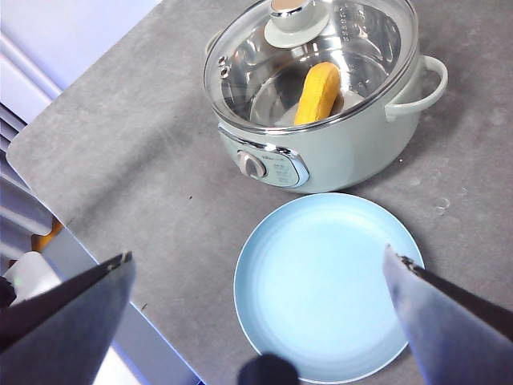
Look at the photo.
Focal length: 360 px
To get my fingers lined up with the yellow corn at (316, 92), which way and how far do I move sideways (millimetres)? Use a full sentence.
For the fingers to line up with the yellow corn at (316, 92), the hand should shift 64 millimetres to the right.
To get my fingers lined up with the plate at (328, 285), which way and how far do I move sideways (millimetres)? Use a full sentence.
For the fingers to line up with the plate at (328, 285), the hand should shift 70 millimetres to the right.
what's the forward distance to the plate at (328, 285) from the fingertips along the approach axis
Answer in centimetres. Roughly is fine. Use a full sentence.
Ignoring sideways offset, the plate at (328, 285) is ahead of the fingertips along the approach axis by 21 centimetres.
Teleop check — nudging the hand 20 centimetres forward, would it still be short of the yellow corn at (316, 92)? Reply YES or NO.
YES
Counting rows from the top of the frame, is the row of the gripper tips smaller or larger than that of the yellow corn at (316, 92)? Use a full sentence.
The row number is larger for the gripper tips.
